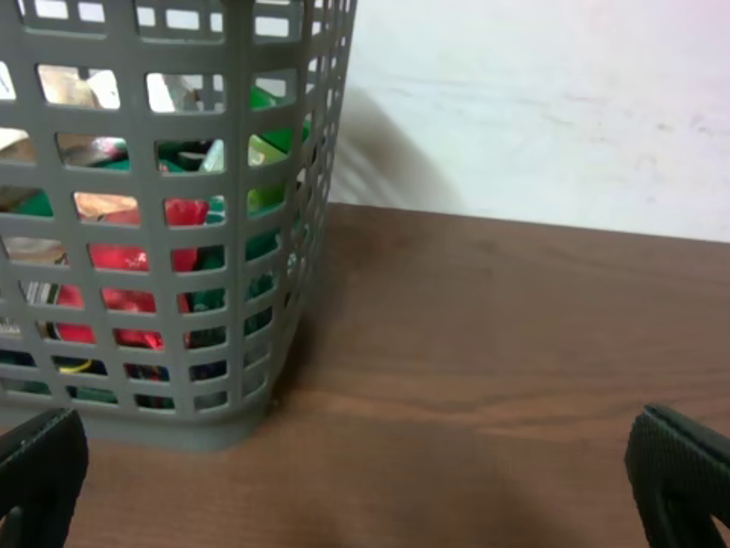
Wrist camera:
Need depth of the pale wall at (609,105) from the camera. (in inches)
roughly 21.1 in

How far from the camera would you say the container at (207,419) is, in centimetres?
roughly 26.6 cm

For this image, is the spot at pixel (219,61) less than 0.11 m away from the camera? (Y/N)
N

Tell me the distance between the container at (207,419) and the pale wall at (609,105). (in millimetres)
roughly 516 mm

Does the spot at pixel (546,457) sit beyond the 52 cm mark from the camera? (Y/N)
N

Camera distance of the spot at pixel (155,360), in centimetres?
roughly 23.4 cm

